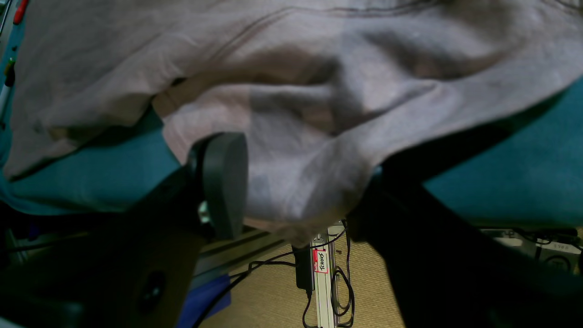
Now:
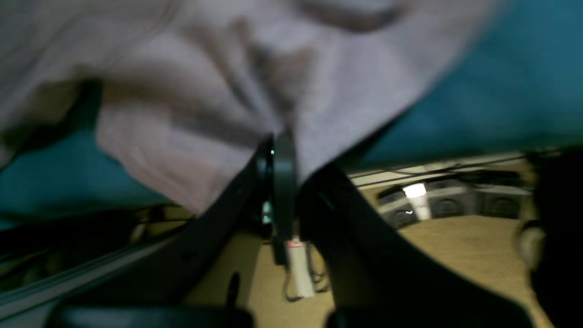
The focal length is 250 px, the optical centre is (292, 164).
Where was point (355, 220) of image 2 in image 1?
on the gripper
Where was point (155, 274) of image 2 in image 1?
on the gripper
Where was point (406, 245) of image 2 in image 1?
on the gripper
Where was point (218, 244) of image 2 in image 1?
on the gripper
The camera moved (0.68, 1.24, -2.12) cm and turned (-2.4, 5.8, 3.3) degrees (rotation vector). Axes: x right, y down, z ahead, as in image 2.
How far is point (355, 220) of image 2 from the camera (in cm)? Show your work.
In image 1: it moves with the camera, so can't triangulate
Depth ≈ 7.0 cm
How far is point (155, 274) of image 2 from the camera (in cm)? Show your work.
In image 1: it moves with the camera, so can't triangulate
Depth ≈ 5.2 cm
